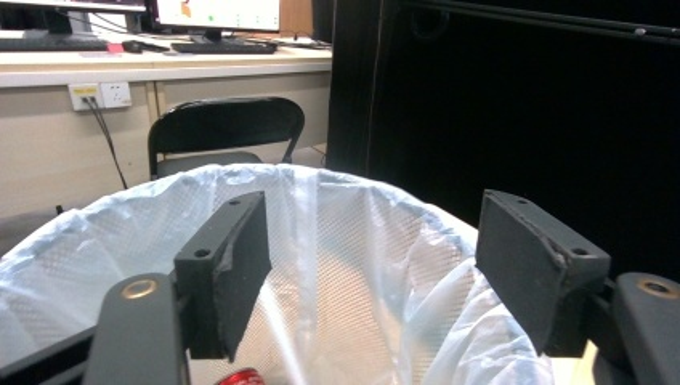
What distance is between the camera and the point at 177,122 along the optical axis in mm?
877

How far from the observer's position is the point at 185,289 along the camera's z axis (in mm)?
68

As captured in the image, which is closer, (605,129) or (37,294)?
(37,294)

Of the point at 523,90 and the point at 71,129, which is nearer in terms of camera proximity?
the point at 71,129

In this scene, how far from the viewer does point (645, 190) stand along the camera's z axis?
1.072 m

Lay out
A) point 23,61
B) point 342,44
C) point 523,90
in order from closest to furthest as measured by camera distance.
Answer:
point 23,61
point 523,90
point 342,44

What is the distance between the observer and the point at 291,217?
0.875 feet

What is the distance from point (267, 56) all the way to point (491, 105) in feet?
3.270

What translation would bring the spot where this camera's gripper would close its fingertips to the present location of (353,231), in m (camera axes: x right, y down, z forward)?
(0.000, 0.021, 0.145)

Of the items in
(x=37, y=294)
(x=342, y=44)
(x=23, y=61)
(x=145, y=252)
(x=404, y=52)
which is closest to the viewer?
(x=37, y=294)

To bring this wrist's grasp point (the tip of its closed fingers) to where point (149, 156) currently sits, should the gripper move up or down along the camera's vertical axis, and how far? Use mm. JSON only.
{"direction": "up", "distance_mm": 103}

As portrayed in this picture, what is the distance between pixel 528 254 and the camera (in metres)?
0.081

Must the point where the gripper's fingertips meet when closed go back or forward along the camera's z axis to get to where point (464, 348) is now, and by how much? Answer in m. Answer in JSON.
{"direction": "forward", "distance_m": 0.064}

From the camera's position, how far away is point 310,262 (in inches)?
10.90

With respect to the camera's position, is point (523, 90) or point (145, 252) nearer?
point (145, 252)

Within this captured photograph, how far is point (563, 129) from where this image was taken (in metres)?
1.197

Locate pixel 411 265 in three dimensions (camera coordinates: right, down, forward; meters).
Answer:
(0.047, 0.049, 0.233)

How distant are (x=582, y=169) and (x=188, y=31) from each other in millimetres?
1792

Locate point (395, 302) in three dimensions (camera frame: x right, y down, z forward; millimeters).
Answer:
(38, 76, 242)

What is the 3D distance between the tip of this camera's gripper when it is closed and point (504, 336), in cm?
9.9

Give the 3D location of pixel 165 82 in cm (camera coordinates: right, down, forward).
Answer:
(-66.0, -41.8, 131.1)

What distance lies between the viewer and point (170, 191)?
228 mm

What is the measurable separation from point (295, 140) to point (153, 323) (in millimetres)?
1153

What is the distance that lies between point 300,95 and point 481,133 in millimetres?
917

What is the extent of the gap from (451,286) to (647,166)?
1.232 m

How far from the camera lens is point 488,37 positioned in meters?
1.304

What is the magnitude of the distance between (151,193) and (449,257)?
0.191 m
